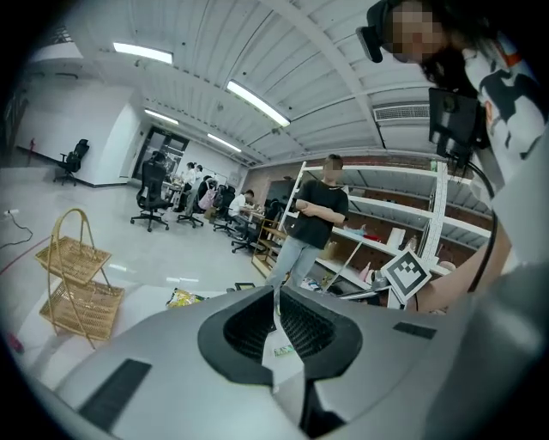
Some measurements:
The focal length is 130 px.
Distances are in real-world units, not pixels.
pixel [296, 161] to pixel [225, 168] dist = 3.08 m
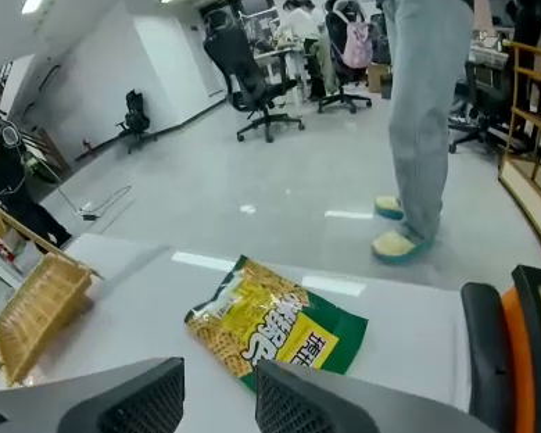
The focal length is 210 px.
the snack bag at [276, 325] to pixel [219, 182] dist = 1.39 m
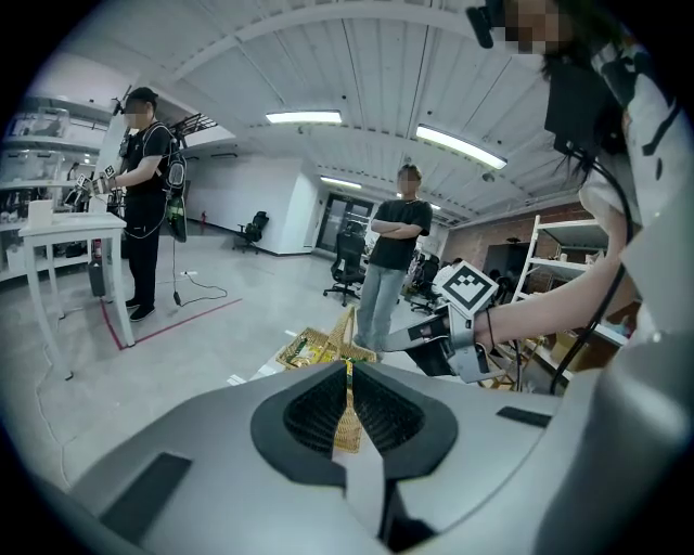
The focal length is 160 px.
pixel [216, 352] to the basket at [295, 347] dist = 0.98 m
